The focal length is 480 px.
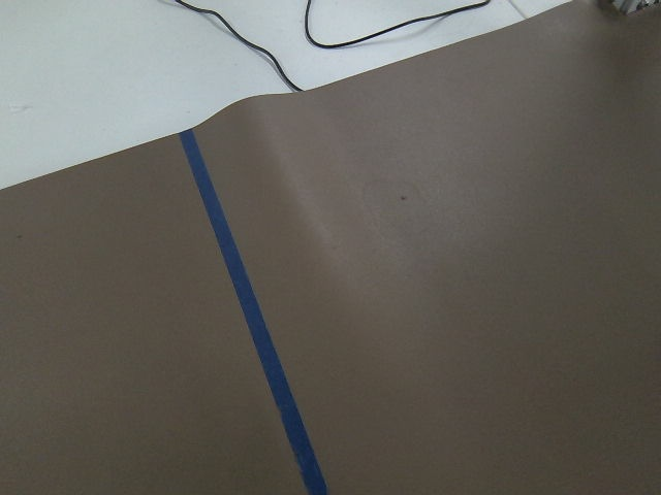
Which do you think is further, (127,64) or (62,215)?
(127,64)

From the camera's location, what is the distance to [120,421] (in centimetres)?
26.1

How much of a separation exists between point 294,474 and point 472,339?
12.3cm

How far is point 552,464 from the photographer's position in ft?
0.813

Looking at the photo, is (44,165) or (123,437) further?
(44,165)

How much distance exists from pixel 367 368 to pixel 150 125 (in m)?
0.358

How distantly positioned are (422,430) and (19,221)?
11.37 inches

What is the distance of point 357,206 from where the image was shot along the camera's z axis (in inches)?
12.64

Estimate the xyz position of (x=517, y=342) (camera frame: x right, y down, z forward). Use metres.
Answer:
(0.108, 0.053, 0.277)

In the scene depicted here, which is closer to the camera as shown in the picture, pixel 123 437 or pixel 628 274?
pixel 123 437

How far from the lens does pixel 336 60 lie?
0.533 m

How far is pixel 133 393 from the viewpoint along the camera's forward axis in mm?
268

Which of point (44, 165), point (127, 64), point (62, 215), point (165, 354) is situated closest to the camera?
point (165, 354)

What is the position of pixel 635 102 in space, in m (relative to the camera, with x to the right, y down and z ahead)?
(0.229, -0.111, 0.360)

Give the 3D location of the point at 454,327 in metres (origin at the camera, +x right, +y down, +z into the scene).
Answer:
(0.073, 0.045, 0.282)

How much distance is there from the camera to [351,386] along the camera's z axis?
0.879 ft

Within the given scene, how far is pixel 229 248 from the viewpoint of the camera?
30.8 centimetres

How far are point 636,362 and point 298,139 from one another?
255 millimetres

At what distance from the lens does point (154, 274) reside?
0.986ft

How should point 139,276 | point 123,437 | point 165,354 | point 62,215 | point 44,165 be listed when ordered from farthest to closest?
point 44,165
point 62,215
point 139,276
point 165,354
point 123,437

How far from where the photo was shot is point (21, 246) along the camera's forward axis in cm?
31.0

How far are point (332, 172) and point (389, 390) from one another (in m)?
0.151

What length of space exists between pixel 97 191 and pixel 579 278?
0.320 metres
